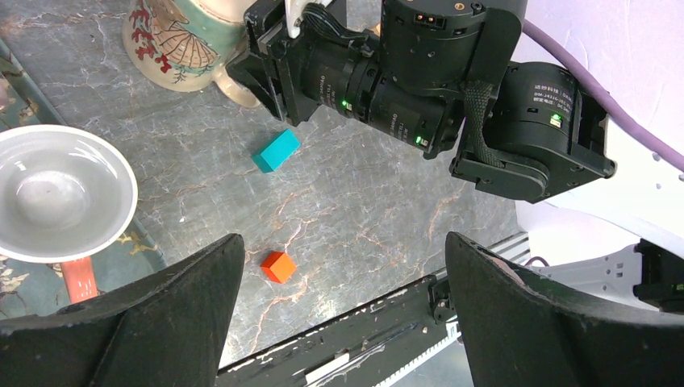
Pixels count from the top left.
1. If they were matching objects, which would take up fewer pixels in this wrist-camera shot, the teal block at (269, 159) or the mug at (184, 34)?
the teal block
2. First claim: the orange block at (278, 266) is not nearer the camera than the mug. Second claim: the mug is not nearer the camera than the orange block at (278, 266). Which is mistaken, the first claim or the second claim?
the second claim
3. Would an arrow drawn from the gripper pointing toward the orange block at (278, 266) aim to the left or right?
left
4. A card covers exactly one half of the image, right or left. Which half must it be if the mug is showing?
right
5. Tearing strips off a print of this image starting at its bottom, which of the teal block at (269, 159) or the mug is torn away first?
the teal block
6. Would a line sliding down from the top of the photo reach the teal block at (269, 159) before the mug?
no
